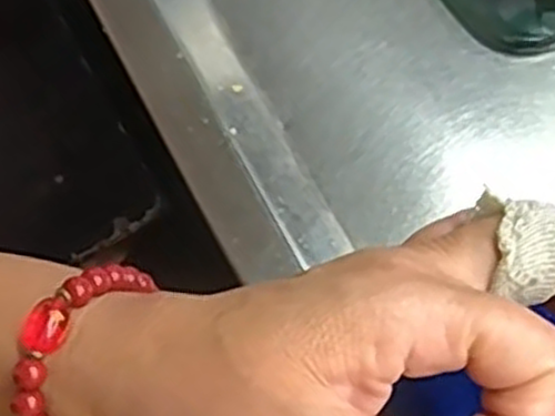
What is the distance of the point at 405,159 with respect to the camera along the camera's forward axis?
343 mm

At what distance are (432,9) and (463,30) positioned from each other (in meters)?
0.016

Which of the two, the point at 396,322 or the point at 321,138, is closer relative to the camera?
the point at 396,322

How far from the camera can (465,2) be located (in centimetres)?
35.9

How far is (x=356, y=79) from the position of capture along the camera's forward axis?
0.357 m

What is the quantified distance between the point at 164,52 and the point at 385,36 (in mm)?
92

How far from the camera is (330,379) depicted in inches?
7.34

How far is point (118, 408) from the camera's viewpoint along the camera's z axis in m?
0.195

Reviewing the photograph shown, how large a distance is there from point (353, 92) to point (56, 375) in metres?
0.191

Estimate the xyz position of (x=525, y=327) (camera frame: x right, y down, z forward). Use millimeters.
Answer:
(58, 28, 191)

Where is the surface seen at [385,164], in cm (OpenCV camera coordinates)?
(4.4, -1.7, 34.3)

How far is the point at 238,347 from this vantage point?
0.188 metres

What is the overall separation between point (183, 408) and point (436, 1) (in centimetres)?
23.7

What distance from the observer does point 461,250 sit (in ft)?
0.714

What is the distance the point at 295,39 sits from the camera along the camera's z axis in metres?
0.363

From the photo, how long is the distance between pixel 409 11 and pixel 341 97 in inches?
1.90

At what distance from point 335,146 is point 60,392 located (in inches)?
6.82

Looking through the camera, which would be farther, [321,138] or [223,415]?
[321,138]

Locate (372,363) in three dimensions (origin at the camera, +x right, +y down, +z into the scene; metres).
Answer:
(0.022, 0.035, 0.188)

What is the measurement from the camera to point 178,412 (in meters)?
0.187
